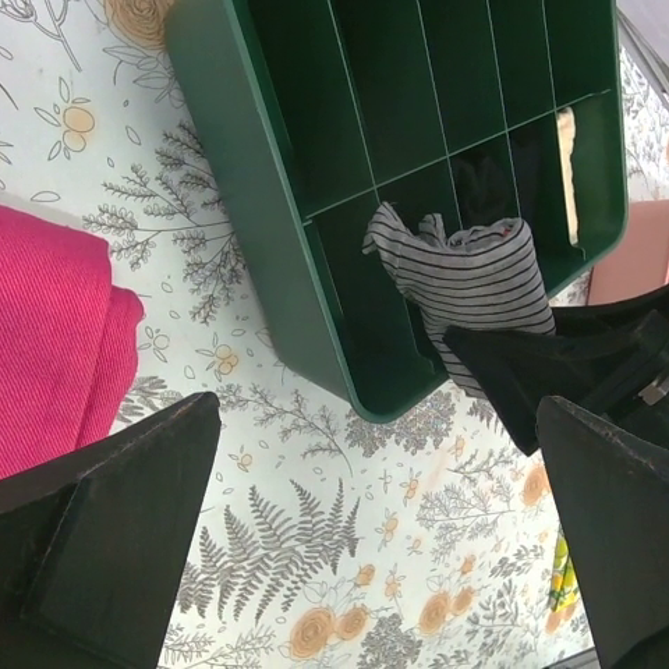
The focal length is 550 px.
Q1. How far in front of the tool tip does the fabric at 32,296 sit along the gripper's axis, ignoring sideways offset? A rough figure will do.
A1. 7 centimetres

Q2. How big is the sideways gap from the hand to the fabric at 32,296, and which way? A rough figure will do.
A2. left: 14 centimetres

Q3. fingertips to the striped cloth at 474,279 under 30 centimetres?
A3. yes

